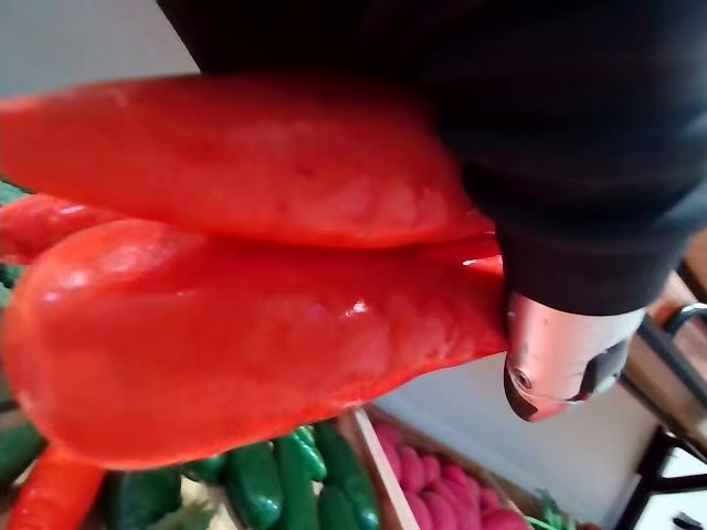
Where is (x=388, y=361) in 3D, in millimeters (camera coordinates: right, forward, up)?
(6, 79, -21)

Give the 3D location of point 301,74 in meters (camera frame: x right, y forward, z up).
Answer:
(-0.012, 0.066, 0.040)

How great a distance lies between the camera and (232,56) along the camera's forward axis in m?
0.072

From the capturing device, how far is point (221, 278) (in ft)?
0.221

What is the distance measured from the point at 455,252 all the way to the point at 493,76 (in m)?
0.044

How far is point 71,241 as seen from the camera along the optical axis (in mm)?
68

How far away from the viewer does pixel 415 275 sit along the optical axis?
0.082 meters

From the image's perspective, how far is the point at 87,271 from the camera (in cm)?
6.3

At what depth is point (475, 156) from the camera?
2.38 inches

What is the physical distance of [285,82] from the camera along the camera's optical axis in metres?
0.064

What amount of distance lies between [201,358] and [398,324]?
4.3 cm

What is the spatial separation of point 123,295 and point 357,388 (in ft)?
0.167

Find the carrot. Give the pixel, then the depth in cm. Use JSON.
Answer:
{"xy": [254, 320], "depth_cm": 6.8}

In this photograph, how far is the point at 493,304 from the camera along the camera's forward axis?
0.290ft

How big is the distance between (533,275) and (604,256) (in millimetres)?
14
